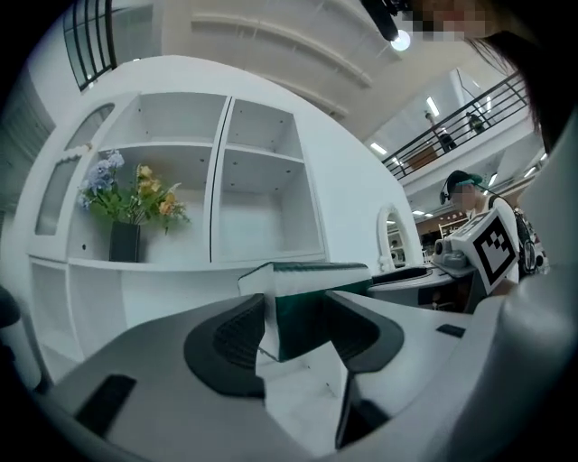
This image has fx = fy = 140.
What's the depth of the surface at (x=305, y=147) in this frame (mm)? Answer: 468 mm.
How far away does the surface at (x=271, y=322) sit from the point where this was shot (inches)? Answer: 3.5 in.
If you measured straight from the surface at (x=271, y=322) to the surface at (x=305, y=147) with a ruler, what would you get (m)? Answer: 0.540 m.
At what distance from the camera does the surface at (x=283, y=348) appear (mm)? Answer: 83 mm.
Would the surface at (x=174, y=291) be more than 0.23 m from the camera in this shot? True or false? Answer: True.
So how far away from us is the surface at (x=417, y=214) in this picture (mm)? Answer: 4435 mm.
